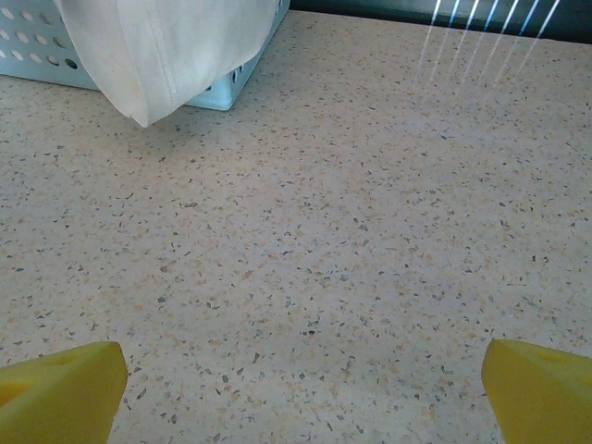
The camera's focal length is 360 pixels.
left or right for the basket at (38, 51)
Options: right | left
left
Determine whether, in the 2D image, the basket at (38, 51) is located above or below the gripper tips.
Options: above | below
above
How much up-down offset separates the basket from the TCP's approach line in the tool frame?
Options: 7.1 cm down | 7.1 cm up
7.1 cm up
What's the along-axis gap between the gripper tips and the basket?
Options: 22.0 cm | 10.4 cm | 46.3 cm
22.0 cm
